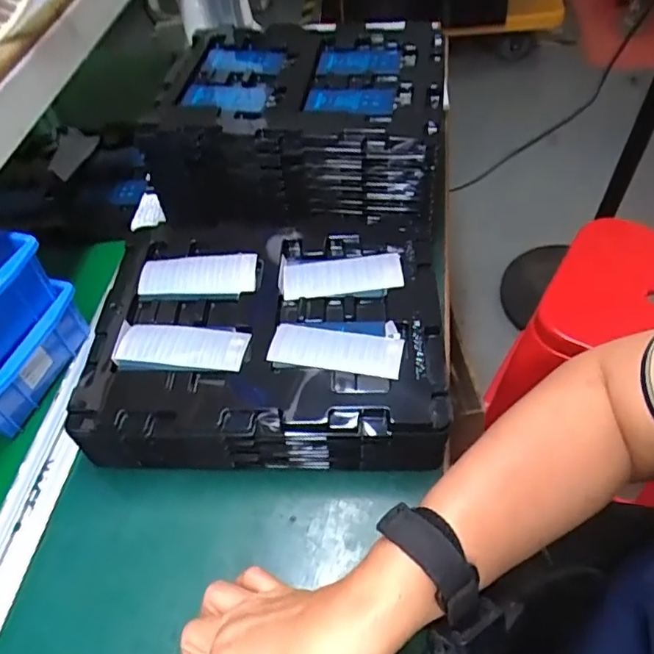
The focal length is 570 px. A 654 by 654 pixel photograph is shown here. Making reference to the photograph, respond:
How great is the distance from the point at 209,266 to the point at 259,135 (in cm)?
12.5

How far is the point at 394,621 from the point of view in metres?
0.28

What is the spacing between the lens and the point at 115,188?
661mm

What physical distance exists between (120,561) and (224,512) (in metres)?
0.08

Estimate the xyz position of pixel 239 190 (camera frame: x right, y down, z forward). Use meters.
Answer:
(-0.083, -0.129, 0.540)

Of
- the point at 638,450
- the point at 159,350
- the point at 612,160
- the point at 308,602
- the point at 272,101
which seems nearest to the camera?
the point at 308,602

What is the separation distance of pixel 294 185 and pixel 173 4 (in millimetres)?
417

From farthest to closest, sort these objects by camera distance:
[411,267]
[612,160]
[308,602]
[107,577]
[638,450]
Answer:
1. [612,160]
2. [411,267]
3. [107,577]
4. [638,450]
5. [308,602]

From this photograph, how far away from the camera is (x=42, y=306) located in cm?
47.6

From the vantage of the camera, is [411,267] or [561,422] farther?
[411,267]

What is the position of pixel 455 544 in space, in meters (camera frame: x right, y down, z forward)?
(0.069, 0.116, 0.304)

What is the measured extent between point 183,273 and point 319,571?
0.27 meters

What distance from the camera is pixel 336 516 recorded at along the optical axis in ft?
1.37

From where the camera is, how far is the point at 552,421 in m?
0.34

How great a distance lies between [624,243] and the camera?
34.57 inches

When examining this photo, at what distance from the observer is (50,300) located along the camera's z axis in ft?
1.58

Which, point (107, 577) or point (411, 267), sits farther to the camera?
point (411, 267)

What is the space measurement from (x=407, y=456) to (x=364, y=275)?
15.8 centimetres

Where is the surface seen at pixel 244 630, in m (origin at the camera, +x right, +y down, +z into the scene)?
(-0.044, 0.161, 0.302)

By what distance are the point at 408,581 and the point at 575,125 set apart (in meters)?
1.46

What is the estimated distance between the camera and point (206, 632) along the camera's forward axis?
1.090 ft

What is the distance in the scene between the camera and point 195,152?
0.51 metres

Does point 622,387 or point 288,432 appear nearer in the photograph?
point 622,387
